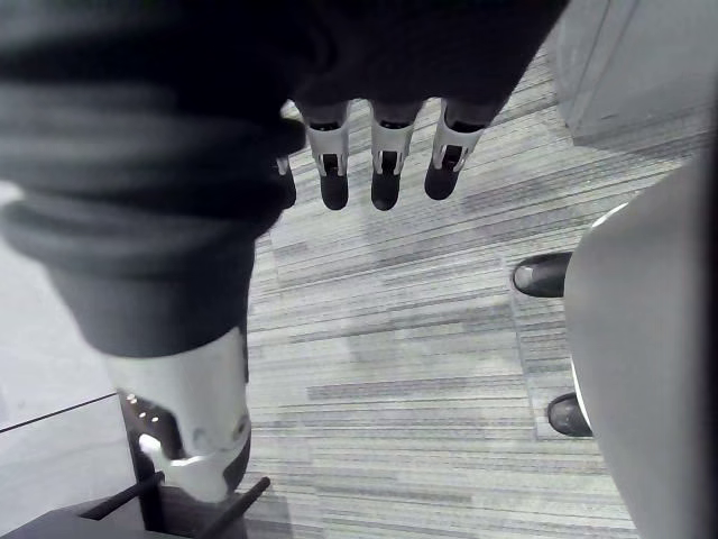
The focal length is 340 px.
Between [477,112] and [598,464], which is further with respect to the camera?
[598,464]

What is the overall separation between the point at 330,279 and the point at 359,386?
0.742ft

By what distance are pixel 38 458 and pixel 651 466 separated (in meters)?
1.068

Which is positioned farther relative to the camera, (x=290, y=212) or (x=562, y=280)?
(x=290, y=212)

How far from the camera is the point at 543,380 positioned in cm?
54.2

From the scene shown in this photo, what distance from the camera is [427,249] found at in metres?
0.606

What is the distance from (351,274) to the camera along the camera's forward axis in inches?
26.36

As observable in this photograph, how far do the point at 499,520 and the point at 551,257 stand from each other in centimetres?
46.2

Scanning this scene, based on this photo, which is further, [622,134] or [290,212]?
[290,212]

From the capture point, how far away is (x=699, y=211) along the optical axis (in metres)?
0.127

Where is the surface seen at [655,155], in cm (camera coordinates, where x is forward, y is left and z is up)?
(46.7, -43.2, 17.9)

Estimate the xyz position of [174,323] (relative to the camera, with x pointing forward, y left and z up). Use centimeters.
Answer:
(4.7, 2.5, -0.6)

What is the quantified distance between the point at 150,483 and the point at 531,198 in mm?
1113

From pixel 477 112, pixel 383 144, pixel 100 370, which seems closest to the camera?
pixel 477 112

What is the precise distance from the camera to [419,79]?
0.063 meters

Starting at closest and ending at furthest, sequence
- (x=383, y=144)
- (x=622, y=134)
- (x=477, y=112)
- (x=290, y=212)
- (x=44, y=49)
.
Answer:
(x=44, y=49) < (x=477, y=112) < (x=383, y=144) < (x=622, y=134) < (x=290, y=212)

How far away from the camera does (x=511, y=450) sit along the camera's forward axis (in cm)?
56.9

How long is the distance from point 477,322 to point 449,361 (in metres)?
0.086

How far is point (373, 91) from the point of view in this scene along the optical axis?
0.064m

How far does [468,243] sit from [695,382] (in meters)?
0.470

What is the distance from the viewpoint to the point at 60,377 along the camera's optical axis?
79.7 centimetres

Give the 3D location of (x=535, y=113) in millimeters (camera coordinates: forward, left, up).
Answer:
(526, -292, 264)

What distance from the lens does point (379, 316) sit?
0.651 metres
